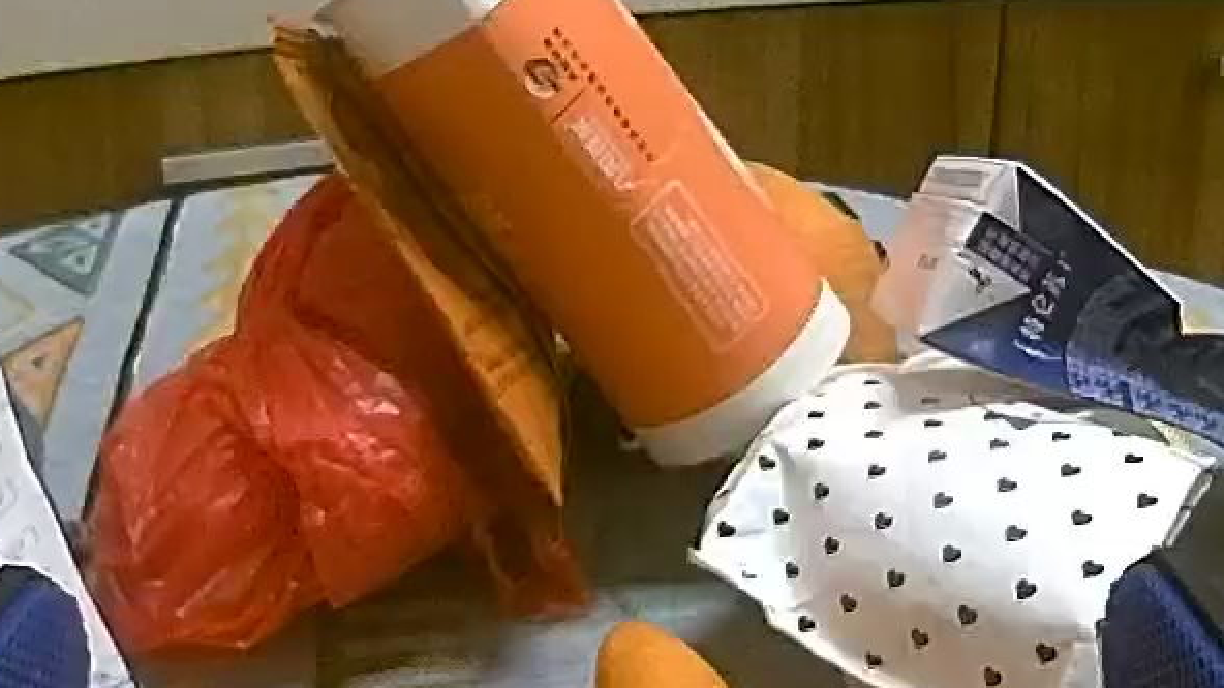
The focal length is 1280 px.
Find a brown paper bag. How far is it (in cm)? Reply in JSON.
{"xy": [484, 329], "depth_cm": 23.0}
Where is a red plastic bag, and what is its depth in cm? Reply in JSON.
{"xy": [265, 488], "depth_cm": 23.0}
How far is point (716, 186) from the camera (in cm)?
23.9
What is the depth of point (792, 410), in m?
0.24
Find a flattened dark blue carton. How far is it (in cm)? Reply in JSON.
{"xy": [1198, 354], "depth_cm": 22.9}
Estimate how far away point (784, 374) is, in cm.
24.5
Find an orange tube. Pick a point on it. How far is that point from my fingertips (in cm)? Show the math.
Where the fingertips would meet: at (595, 553), depth: about 13.1 cm
Orange tube: at (575, 199), depth: about 22.7 cm
Forward = object depth - fingertip depth = 22.7 - 13.1 = 9.6 cm
Right of the fingertips: about -0.4 cm
Down from the fingertips: about -3.9 cm
Distance = sqrt(forward^2 + right^2 + down^2) = sqrt(9.6^2 + (-0.4)^2 + (-3.9)^2) = 10.4 cm
